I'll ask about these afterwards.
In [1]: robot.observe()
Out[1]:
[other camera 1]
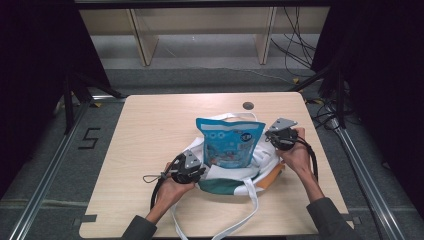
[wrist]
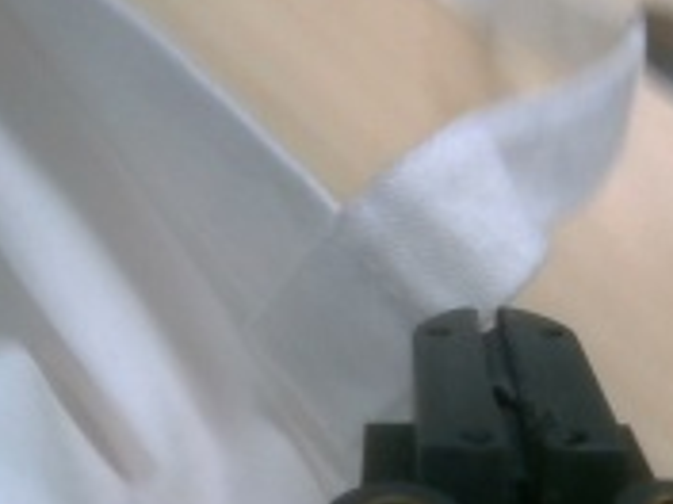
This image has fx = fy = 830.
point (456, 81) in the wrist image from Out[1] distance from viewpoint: 0.255 m.
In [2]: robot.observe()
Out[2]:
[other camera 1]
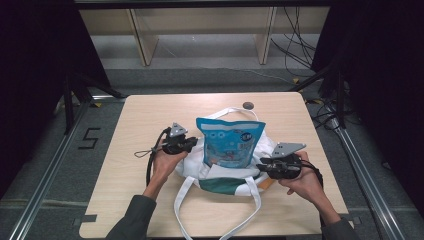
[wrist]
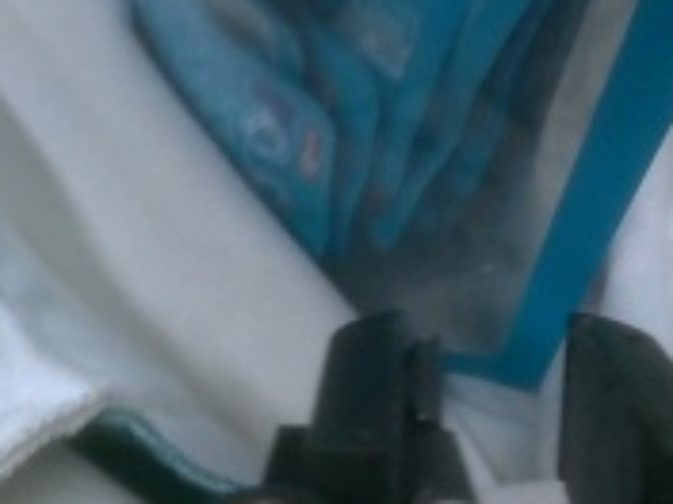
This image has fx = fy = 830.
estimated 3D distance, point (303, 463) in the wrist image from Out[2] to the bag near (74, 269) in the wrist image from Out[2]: 0.135 m.
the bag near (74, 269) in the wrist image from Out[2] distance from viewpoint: 0.197 m.
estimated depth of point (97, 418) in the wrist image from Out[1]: 0.174 m.
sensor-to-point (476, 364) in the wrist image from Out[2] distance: 0.183 m.
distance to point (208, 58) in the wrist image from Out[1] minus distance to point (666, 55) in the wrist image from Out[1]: -0.052 m.
